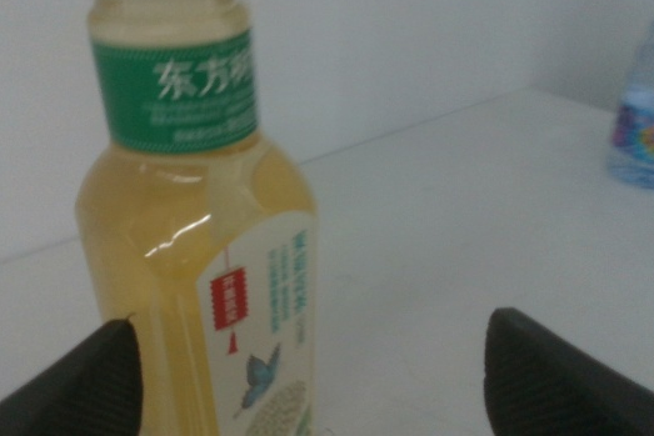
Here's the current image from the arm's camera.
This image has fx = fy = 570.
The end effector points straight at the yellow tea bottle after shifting 3.2 cm to the left and 1.5 cm up.
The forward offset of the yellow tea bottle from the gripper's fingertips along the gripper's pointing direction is 5.4 cm.
